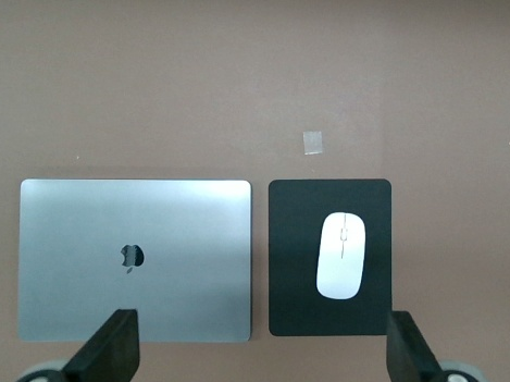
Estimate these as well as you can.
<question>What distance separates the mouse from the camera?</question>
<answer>I'd estimate 55.6 centimetres.</answer>
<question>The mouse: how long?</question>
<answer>About 11.3 centimetres.</answer>
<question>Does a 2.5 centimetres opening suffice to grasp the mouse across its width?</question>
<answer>no</answer>
